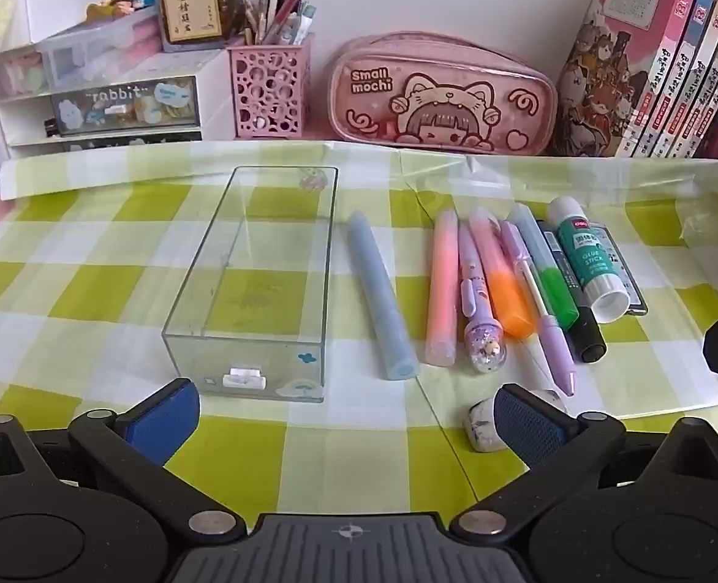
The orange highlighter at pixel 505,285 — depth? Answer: About 268mm
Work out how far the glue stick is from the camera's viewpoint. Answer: About 276mm
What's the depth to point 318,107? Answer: About 477mm
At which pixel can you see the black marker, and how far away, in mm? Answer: 578,310, 254mm
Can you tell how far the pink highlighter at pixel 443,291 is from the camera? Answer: About 267mm
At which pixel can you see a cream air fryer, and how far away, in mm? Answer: No cream air fryer in view
